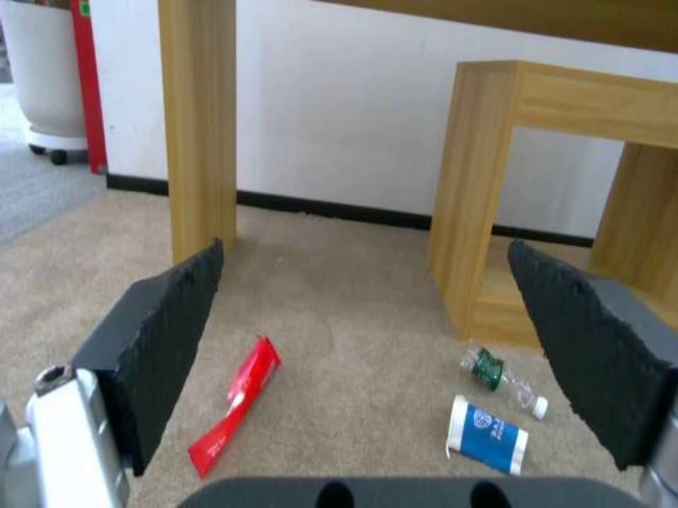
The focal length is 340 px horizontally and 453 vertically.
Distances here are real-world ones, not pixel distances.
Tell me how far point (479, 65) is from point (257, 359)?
72.2cm

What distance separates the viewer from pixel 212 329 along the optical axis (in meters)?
0.749

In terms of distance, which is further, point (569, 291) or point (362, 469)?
point (362, 469)

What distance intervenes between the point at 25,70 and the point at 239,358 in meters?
1.463

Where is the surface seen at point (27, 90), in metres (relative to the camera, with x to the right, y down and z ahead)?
(-1.297, -0.497, 1.412)

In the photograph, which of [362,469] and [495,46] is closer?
[362,469]

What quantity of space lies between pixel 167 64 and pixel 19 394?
1.615 ft

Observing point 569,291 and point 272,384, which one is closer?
point 569,291

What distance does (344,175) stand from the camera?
1.331 metres

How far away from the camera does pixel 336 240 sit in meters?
1.205

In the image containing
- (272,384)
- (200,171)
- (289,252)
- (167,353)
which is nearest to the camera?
(167,353)

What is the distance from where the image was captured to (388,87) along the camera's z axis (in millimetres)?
1248

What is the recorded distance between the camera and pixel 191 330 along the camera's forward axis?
0.092 m

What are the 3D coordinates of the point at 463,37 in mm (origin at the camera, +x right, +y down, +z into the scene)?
(434, -561, 1192)

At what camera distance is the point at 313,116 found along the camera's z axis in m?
1.278

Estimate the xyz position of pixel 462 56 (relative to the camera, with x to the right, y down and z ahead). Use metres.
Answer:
(0.436, -0.520, 1.213)

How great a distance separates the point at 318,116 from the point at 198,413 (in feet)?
3.045

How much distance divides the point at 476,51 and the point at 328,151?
1.934ft

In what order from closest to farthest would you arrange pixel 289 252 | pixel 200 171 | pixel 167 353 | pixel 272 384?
pixel 167 353, pixel 272 384, pixel 200 171, pixel 289 252

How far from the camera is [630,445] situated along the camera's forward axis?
8.0cm

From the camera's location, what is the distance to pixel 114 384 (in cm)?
6.3

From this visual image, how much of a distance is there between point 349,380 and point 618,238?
942 mm

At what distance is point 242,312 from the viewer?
0.810m
